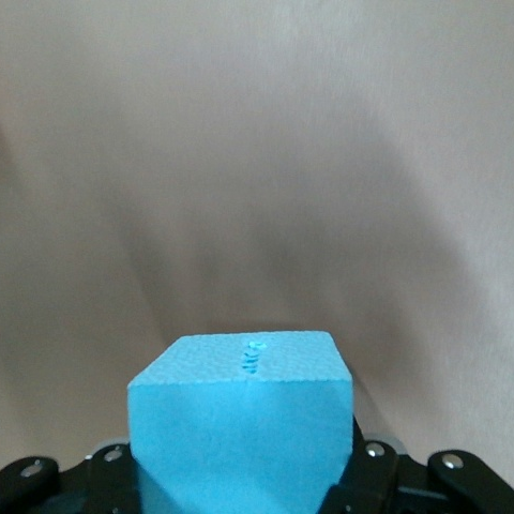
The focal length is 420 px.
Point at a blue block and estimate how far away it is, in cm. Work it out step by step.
Location: (242, 417)
Edge pixels: (130, 422), (351, 422)
Size in pixels = 351 - 130 = 221 px
Physical size ≈ 5.5 cm
Distance from the camera = focal length · physical size / size in pixels = 420 · 5.5 / 221 = 10.5 cm
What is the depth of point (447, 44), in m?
0.174
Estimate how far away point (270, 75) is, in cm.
19.7
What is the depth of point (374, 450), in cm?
11.2
